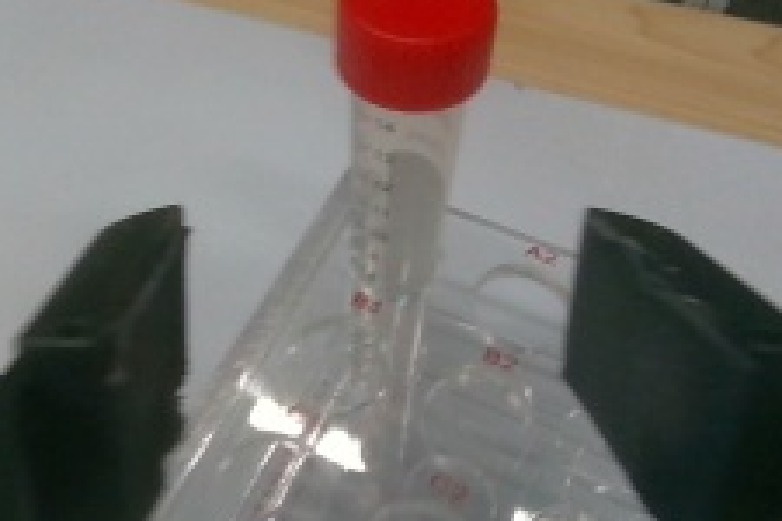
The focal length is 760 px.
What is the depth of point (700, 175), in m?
0.242
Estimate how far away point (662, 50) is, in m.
0.309
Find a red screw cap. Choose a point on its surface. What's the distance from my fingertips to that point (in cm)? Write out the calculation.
Where the fingertips would meet: at (364, 268), depth ~ 11.2 cm
Red screw cap: at (415, 8), depth ~ 9.4 cm
Forward = object depth - fingertip depth = 9.4 - 11.2 = -1.8 cm
Right of the fingertips ~ 0.5 cm
Down from the fingertips ~ -3.4 cm
Straight-line distance = sqrt(forward**2 + right**2 + down**2) = sqrt((-1.8)**2 + 0.5**2 + (-3.4)**2) = 3.9 cm
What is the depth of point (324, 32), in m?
0.322
